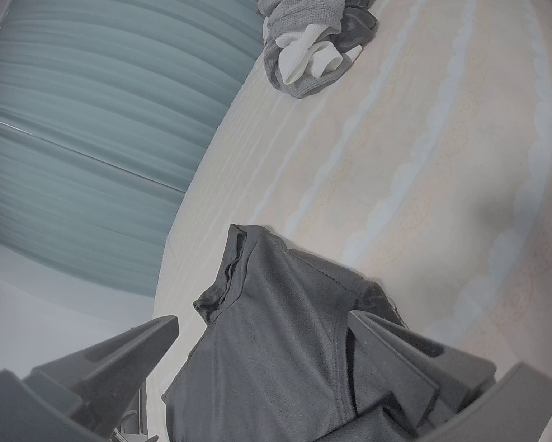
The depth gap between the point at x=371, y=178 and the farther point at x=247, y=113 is 408 millimetres.
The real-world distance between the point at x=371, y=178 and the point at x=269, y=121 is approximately 285 millimetres.
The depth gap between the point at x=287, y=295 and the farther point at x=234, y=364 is 24 millimetres.
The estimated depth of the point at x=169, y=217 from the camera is 1546 millimetres.
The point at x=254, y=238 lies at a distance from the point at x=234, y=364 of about 154 millimetres.
